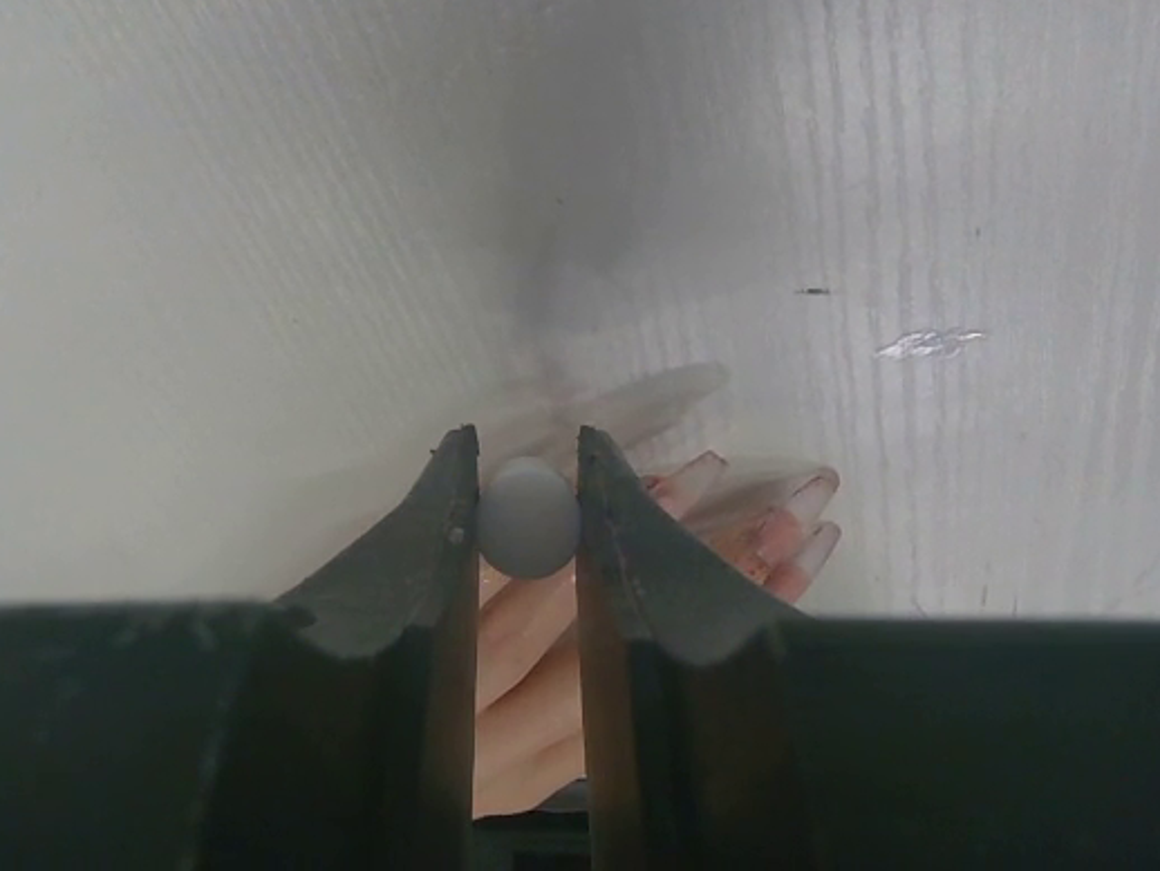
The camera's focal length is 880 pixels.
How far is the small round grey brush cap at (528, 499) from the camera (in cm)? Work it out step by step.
Physical size ≈ 1.7 cm
Endpoints: (528, 457), (528, 578)
Size in pixels = 578 − 457 = 121 px
Depth = focal length × physical size / size in pixels = 880 × 1.7 / 121 = 12.4 cm
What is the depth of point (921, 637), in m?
0.034
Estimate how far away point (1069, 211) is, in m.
0.137
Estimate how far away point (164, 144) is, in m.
0.155
